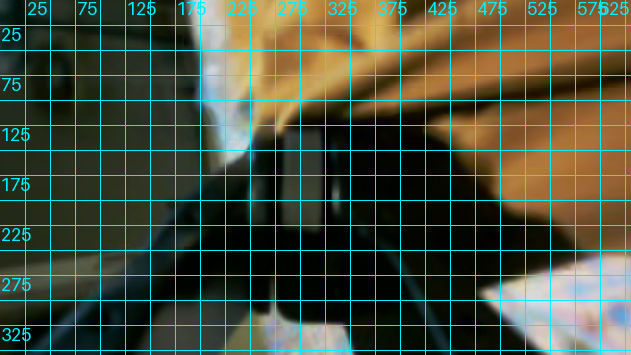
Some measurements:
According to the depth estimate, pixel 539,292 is 39.3 centimeters from the camera.
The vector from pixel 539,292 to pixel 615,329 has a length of 6.0 centimeters.
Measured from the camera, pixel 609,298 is 35.1 centimeters away.
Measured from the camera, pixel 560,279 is 38.0 centimeters away.
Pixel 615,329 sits 34.8 centimeters from the camera.
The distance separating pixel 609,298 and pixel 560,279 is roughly 3.7 centimeters.
